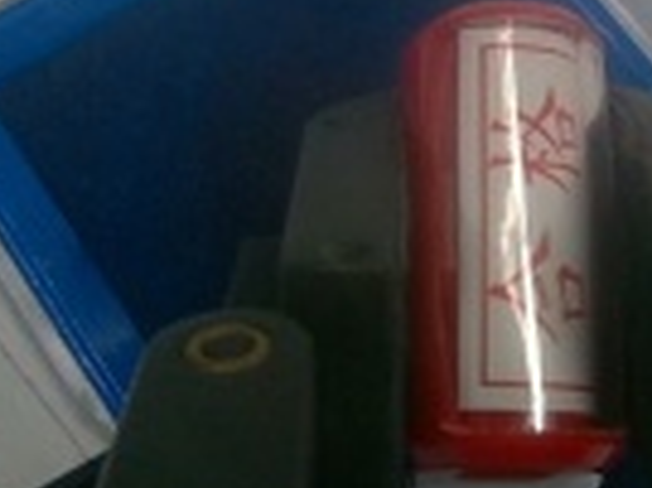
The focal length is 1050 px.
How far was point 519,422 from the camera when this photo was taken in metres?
0.084

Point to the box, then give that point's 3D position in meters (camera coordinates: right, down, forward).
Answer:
(113, 65), at (-0.027, -0.024, 0.138)

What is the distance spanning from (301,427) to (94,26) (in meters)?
0.089

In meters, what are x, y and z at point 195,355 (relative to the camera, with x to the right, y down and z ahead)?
(-0.008, 0.007, 0.072)

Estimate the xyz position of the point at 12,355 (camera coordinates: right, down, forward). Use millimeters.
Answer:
(-41, 14, 145)

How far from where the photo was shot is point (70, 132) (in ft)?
0.446

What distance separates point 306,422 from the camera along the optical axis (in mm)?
65

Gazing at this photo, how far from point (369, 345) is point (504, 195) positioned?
0.019 metres

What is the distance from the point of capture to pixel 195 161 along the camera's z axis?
135mm

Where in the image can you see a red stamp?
(499, 239)

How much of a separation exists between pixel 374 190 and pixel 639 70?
65 mm

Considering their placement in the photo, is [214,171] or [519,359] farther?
[214,171]

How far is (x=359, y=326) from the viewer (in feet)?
0.251

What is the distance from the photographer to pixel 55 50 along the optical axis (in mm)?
138

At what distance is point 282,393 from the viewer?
0.067 metres

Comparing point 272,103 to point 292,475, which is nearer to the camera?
point 292,475

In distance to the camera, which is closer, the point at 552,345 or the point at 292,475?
the point at 292,475

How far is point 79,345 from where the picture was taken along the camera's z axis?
13.0 centimetres
